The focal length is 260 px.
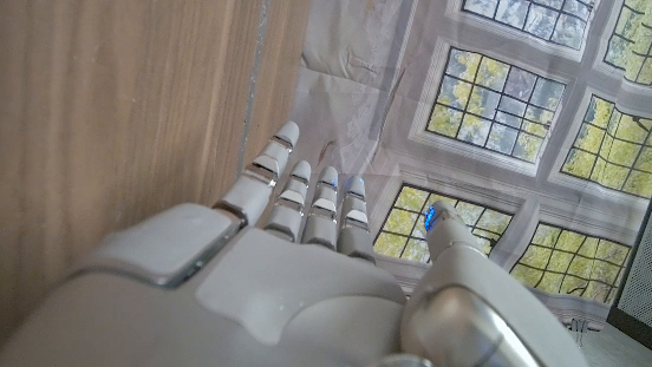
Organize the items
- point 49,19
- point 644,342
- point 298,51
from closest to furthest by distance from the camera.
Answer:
point 49,19
point 298,51
point 644,342

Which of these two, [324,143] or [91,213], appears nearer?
[91,213]

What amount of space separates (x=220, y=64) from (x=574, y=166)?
738mm

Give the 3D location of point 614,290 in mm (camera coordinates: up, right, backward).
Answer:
(-261, 759, -634)

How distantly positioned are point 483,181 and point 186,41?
0.60 metres

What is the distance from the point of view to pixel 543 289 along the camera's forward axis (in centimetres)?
62.3

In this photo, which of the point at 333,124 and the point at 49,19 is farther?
the point at 333,124

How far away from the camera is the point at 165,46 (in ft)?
0.49

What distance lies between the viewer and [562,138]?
0.55 metres

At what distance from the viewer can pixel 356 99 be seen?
0.54 m

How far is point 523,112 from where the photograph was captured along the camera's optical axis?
0.54 m

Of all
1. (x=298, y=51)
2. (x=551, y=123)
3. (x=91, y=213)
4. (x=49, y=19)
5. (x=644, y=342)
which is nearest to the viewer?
(x=49, y=19)

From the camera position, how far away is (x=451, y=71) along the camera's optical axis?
522mm

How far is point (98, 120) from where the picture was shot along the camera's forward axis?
0.12 meters

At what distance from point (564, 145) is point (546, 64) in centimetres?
17.1

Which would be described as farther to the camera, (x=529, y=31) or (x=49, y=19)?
(x=529, y=31)

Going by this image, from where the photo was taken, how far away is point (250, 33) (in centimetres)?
26.2

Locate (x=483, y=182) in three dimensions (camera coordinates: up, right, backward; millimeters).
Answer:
(2, 355, -564)

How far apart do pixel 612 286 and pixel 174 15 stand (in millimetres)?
1022

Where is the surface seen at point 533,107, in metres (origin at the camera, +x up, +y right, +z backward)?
(0.151, 0.448, -0.534)

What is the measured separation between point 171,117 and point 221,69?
69 mm

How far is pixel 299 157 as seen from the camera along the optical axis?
1.825ft

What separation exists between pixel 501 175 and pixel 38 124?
67.3 cm
